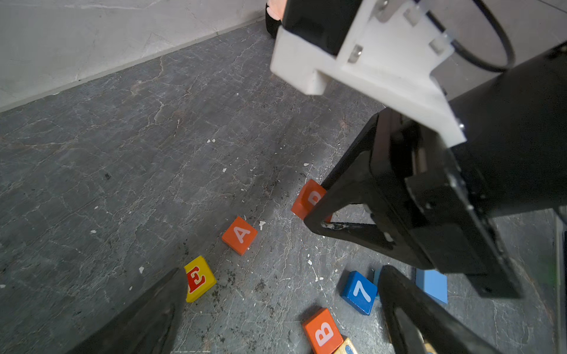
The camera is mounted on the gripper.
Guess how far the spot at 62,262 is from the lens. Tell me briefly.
The spot at 62,262 sits about 7.7 inches away.
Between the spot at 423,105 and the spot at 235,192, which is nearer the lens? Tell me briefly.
Going with the spot at 423,105.
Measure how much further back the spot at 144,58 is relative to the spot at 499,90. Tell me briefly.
I'd say 11.4 inches.
